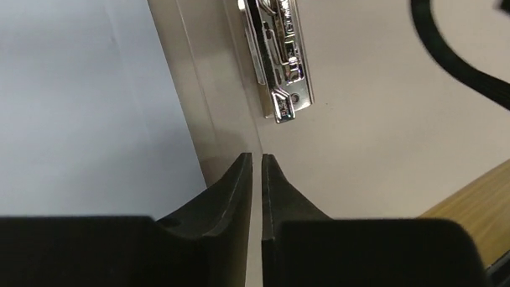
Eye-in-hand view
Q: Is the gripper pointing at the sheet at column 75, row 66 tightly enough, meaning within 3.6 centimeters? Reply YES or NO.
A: NO
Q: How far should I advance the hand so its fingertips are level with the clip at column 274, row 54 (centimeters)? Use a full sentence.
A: Projected onto the approach axis, the distance from the fingertips to the clip at column 274, row 54 comes to 4.6 centimeters.
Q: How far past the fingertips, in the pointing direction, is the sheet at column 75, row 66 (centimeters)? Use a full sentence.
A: Projected onto the approach axis, the distance from the fingertips to the sheet at column 75, row 66 comes to 1.5 centimeters.
